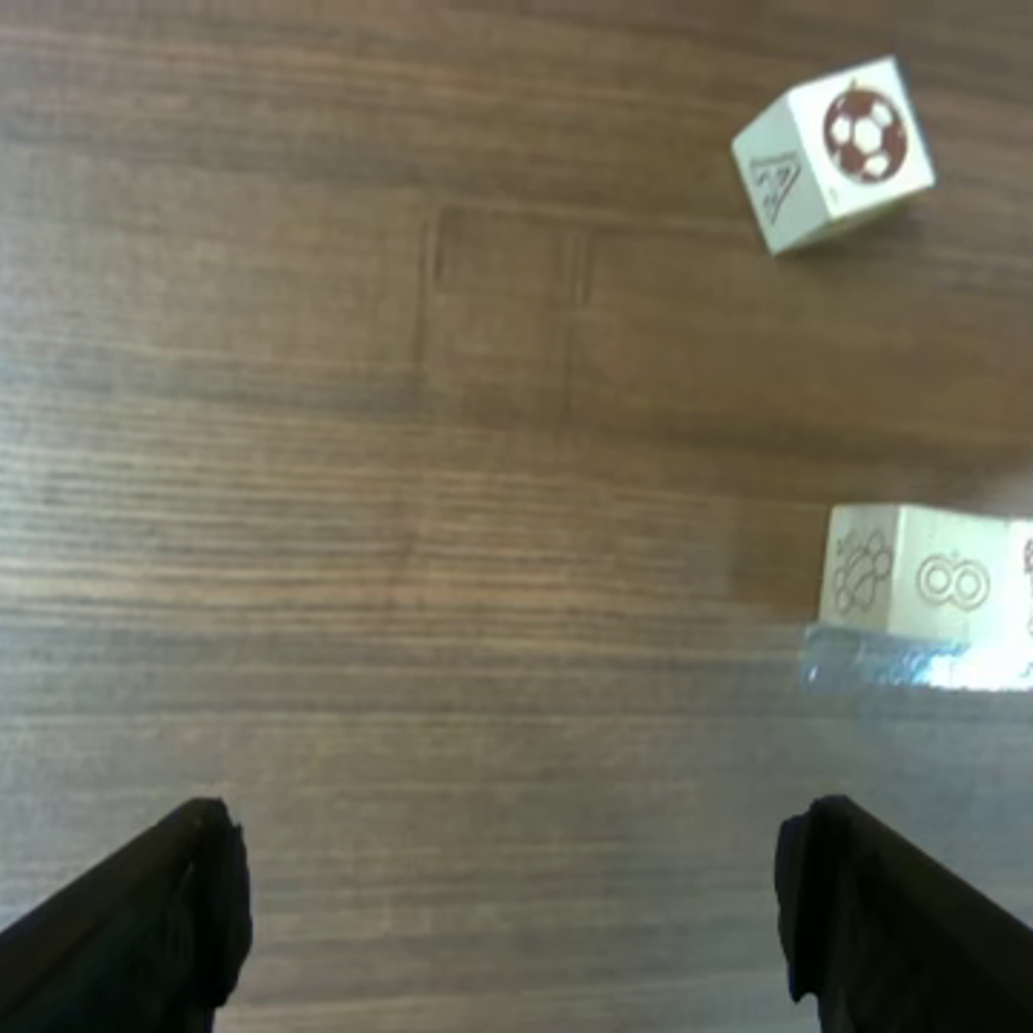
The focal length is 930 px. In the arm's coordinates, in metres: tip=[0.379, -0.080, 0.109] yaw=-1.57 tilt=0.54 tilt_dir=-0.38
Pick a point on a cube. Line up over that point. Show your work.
Cube: at (833, 162)
Where the gripper would land: (406, 686)
Error right in the picture ≈ 0.089 m
Error up in the picture ≈ 0.118 m
Picture right, in the arm's axes = (cos(yaw), sin(yaw)) = (cos(-1.57), sin(-1.57)) = (0.001, -1.000)
Picture up, in the arm's axes = (-sin(yaw), cos(yaw)) = (1.000, 0.001)
Move = error right × picture right + error up × picture up = 0.089 × (0.001, -1.000) + 0.118 × (1.000, 0.001) = (0.118, -0.089) m
Goal = tip + move = (0.379, -0.080) + (0.118, -0.089) = (0.497, -0.169) m
Distance to move = √(0.118² + (-0.089)²) = 0.148 m
Lined up already (within 0.02 m)? 0.148 ≥ 0.02, so no
